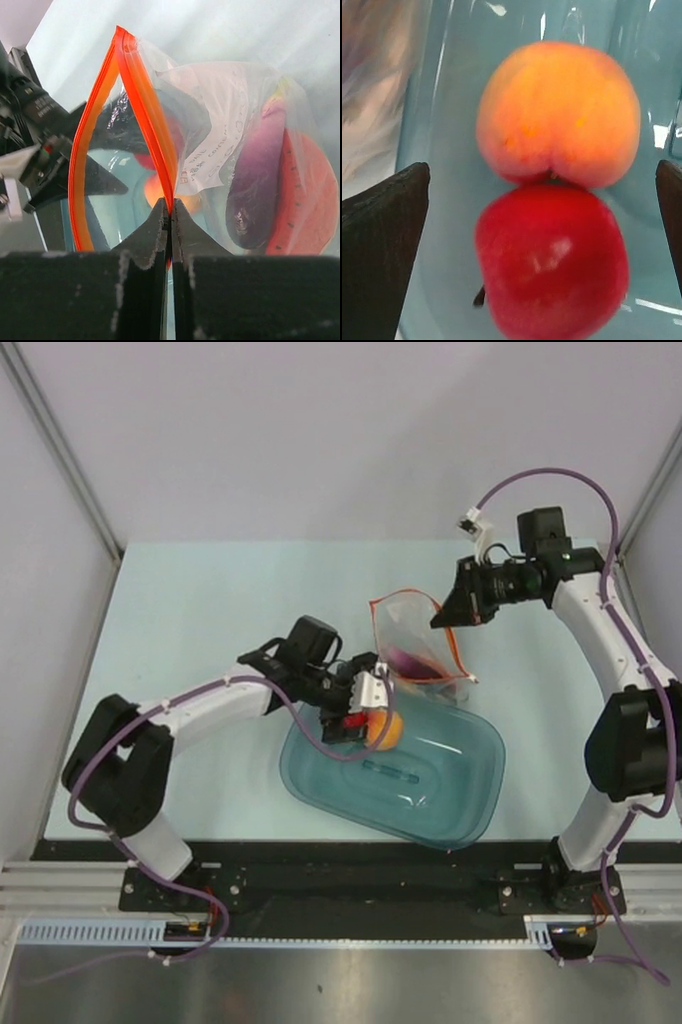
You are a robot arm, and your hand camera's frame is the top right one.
**Question:** How far does the red apple @ x=552, y=274 sit from the orange round fruit @ x=559, y=114 (meters)? Format: JSON
**Answer:** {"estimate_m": 0.067}

**Question:** How wide do my fingers need to spread to hold the orange round fruit @ x=559, y=114 (meters)? Format: JSON
**Answer:** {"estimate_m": 0.074}

